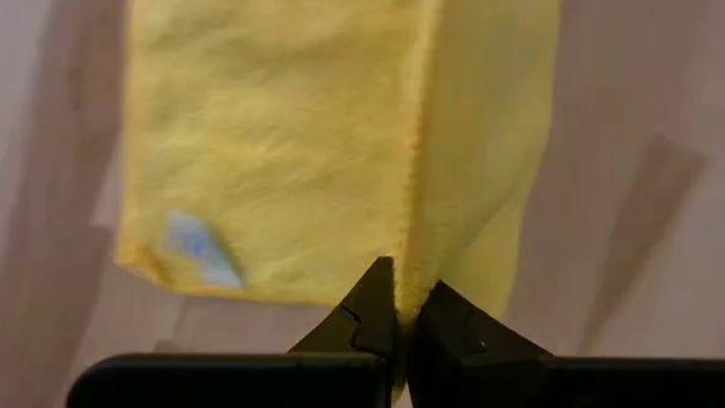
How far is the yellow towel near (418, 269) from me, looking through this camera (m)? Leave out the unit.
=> 0.093
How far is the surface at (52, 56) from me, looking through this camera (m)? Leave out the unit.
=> 0.161
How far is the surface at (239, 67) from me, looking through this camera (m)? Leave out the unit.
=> 0.166
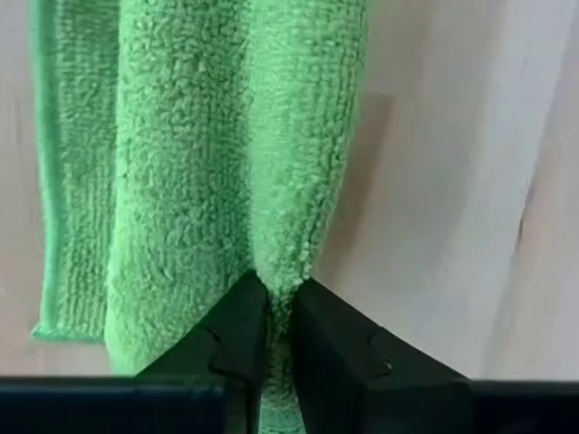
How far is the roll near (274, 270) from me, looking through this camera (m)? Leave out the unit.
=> 0.097
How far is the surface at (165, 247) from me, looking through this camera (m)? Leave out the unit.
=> 0.097
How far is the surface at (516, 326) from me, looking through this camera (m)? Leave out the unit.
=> 0.138
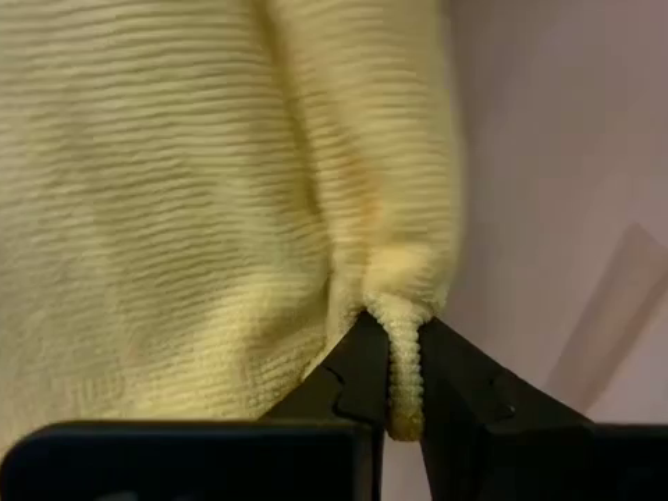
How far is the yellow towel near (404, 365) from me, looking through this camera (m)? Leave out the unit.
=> 0.085
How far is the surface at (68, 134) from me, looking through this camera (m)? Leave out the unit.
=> 0.086
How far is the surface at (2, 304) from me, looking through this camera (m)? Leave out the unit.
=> 0.090
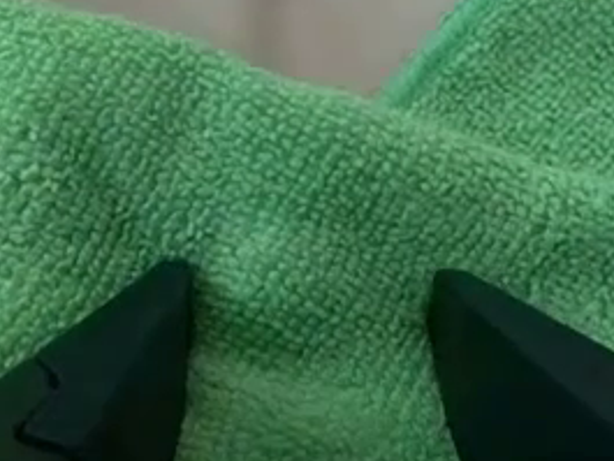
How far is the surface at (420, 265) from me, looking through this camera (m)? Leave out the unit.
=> 0.103
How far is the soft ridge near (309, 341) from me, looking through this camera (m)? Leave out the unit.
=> 0.100
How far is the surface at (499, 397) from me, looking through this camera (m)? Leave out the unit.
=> 0.087
